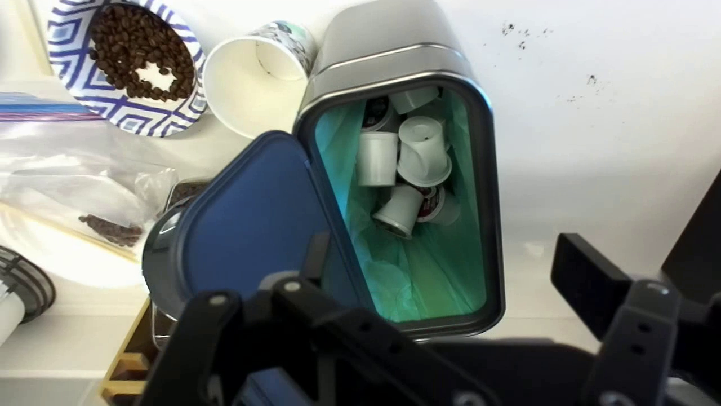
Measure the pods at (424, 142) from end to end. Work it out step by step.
True span ~ 6.1 cm
Endpoints: (423, 187), (426, 116)
Span in pixels = sqrt((426 - 423)**2 + (187 - 116)**2) = 71 px
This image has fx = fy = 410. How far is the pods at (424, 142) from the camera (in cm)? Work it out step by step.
Distance = focal length * true span / span in pixels = 410 * 6.1 / 71 = 35.2 cm
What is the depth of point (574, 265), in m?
0.144
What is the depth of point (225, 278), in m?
0.194
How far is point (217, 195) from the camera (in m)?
0.190
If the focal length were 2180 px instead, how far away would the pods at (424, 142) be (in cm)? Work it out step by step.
Distance = focal length * true span / span in pixels = 2180 * 6.1 / 71 = 187.3 cm
